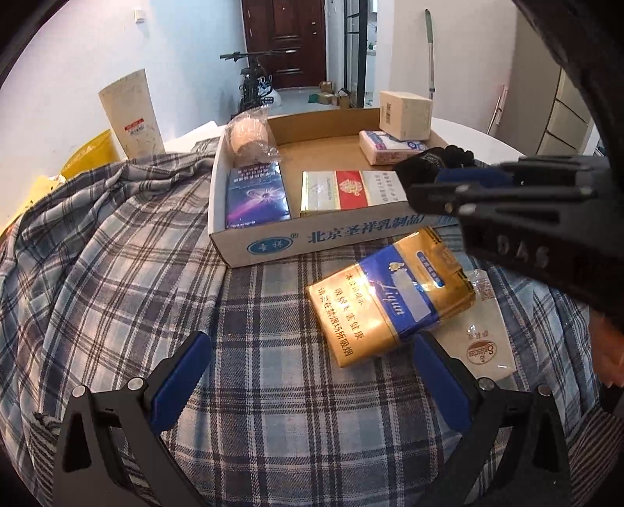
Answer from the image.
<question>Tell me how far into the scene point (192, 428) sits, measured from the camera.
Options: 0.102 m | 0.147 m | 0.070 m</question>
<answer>0.102 m</answer>
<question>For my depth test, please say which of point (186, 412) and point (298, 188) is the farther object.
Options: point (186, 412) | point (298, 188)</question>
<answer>point (298, 188)</answer>
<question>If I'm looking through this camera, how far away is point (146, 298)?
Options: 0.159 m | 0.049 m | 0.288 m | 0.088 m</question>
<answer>0.159 m</answer>
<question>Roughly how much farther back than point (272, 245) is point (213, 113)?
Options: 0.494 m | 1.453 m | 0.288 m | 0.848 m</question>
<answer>1.453 m</answer>
